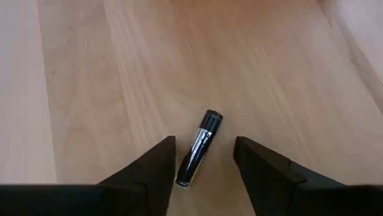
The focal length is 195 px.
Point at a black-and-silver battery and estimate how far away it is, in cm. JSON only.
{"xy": [197, 148], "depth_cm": 10.0}
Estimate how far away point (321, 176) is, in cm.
6.2
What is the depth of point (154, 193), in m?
0.06
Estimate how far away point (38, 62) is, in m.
0.13
